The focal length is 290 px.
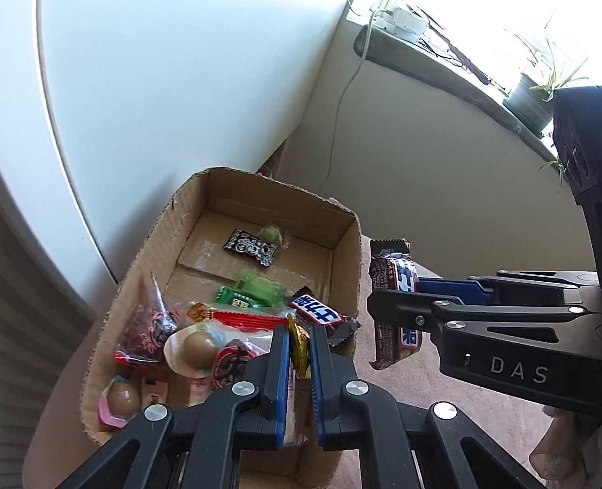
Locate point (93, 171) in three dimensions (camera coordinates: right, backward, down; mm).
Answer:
(-137, -148, -51)

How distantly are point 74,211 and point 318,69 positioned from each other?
0.60m

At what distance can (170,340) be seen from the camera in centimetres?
17.3

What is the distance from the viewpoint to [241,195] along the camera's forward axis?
288 millimetres

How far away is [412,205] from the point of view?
28.97 inches

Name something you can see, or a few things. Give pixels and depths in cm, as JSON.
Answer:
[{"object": "white wall panel", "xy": [165, 90], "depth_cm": 17.9}, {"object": "small yellow candy wrapper", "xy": [300, 346], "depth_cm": 11.2}, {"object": "bar", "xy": [396, 278], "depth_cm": 14.9}]

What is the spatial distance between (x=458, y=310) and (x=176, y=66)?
0.24 metres

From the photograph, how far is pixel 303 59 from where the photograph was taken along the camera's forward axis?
43.7 cm

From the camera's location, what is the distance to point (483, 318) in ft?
0.28

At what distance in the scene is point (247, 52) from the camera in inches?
10.23

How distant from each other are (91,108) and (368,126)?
618mm

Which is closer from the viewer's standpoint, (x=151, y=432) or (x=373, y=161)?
(x=151, y=432)

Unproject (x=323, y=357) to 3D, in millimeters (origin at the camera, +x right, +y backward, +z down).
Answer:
(8, -92, 39)

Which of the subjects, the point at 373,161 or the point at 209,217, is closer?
the point at 209,217

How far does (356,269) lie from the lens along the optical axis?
0.795 feet

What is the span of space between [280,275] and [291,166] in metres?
0.58

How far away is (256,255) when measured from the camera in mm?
274

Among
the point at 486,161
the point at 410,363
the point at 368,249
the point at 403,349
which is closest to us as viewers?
the point at 403,349
